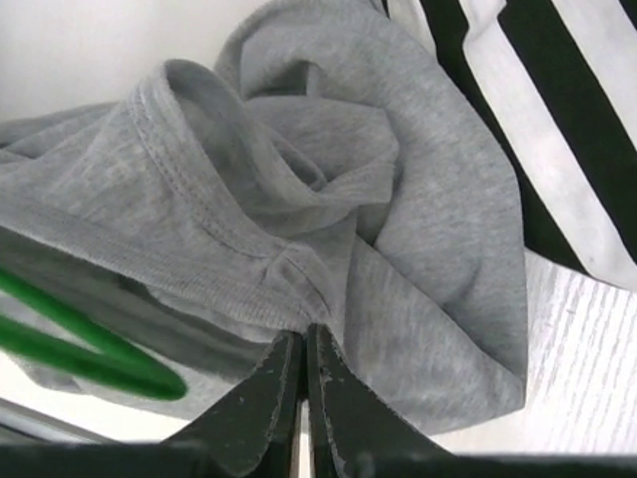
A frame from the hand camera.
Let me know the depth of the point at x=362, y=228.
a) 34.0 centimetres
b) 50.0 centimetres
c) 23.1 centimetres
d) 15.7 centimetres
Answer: c
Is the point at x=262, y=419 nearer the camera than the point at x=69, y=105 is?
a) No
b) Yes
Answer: b
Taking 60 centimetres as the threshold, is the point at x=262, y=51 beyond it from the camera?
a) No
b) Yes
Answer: a
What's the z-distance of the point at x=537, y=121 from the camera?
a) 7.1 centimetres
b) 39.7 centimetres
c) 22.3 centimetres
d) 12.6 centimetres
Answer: c
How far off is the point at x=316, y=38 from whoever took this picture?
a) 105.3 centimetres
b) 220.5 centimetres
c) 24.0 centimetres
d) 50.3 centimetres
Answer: c
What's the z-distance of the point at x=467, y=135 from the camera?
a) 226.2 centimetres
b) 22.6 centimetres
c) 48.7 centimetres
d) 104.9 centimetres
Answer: b
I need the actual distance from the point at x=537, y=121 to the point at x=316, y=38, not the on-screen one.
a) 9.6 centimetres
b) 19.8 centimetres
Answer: a
